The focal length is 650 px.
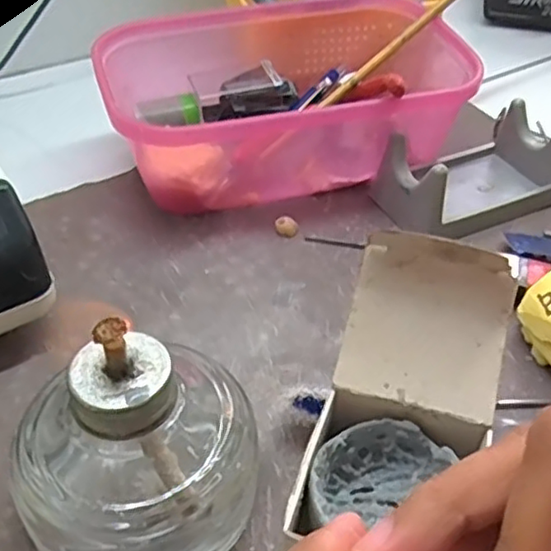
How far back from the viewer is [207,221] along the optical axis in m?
0.342

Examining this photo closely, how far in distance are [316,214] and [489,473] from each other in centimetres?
21.9

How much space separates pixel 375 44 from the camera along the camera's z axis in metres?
0.415

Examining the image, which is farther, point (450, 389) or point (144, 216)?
point (144, 216)

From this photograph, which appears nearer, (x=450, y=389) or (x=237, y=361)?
(x=450, y=389)

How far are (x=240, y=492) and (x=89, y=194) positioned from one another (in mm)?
211

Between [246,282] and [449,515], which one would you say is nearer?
[449,515]

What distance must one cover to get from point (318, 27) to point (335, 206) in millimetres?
124

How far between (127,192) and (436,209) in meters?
0.169

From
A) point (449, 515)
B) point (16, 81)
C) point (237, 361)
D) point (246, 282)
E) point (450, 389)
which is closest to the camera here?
point (449, 515)

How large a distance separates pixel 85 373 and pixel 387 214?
0.211 m

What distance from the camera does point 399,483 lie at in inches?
8.55

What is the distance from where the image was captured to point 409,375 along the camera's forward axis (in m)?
0.216

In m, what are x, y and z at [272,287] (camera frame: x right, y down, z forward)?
(-0.002, 0.006, 0.303)

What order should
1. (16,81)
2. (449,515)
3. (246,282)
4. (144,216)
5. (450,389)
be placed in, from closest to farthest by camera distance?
(449,515), (450,389), (246,282), (144,216), (16,81)

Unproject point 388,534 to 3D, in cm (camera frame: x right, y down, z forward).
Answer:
(2.4, 5.6, 14.0)

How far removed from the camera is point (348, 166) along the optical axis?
14.37 inches

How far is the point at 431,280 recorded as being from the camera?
8.75 inches

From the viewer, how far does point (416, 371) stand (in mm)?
216

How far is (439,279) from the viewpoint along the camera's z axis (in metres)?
0.222

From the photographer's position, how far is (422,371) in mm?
216

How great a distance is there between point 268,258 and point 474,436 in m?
0.143

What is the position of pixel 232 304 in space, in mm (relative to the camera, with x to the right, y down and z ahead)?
(-20, 13, 295)
